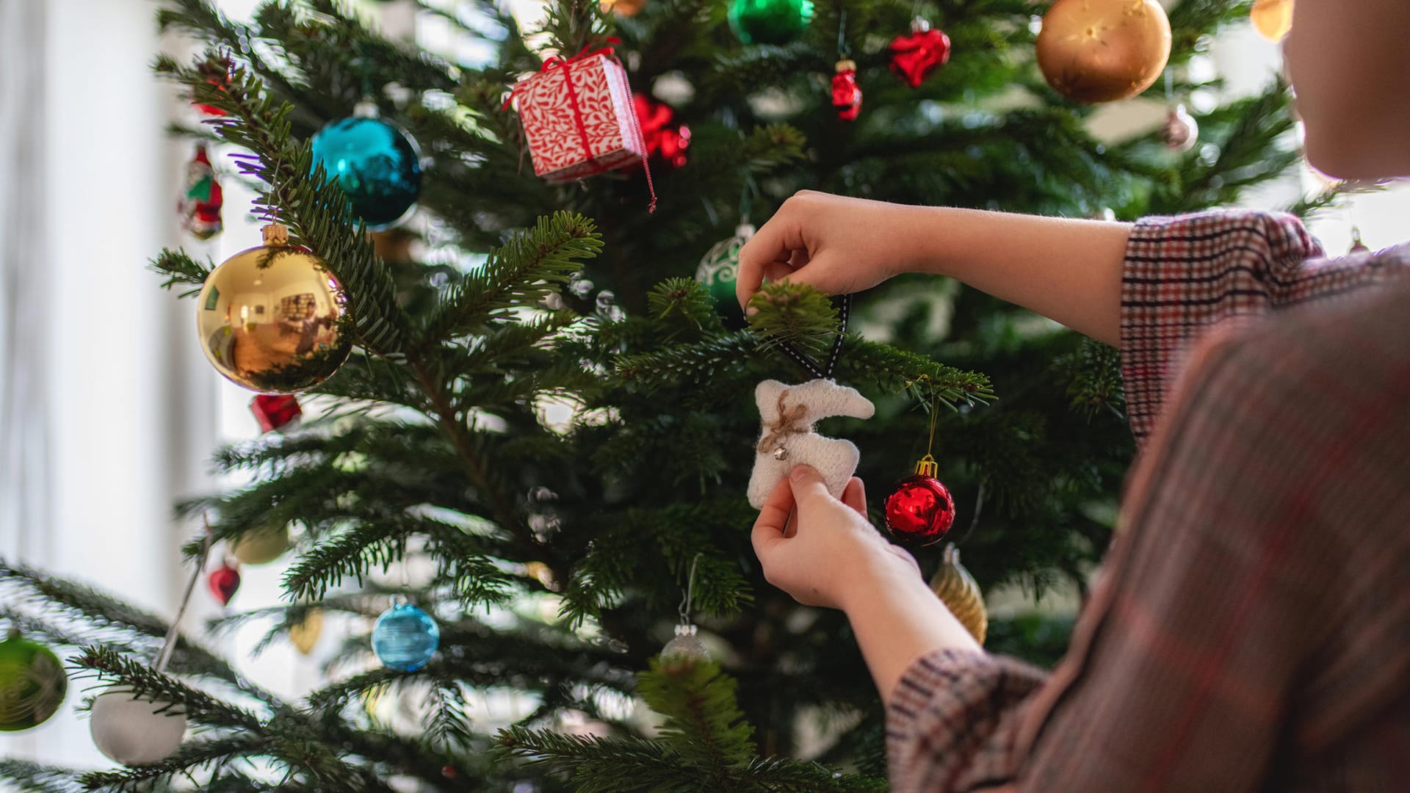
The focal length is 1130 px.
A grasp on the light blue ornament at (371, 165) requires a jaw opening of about 7.0 centimetres.
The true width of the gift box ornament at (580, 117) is 6.2 centimetres.
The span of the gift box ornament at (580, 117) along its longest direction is 9.6 centimetres.
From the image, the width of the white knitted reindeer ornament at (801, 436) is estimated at 6.1 centimetres.
